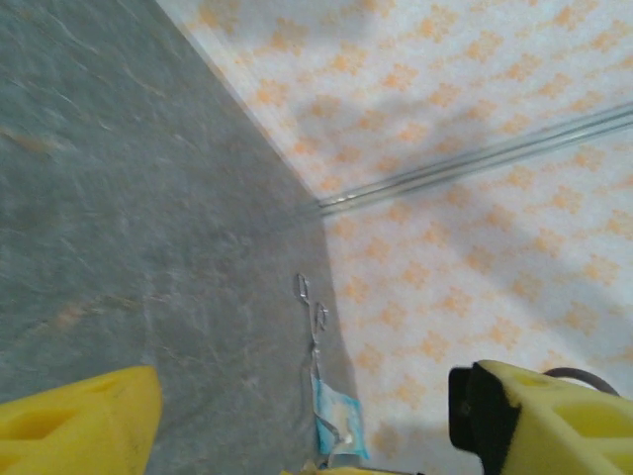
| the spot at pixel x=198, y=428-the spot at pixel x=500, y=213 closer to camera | the spot at pixel x=198, y=428 |
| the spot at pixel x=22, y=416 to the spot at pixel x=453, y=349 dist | 71.6 cm |
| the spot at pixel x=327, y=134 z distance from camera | 68.7 cm |
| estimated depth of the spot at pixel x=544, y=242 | 70.3 cm |
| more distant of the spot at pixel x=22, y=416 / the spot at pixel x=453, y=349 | the spot at pixel x=453, y=349 |
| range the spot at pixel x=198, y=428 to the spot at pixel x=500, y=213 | 67.4 cm |
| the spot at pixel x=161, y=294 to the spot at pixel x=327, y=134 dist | 47.9 cm |
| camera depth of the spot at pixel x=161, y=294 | 28.9 cm |
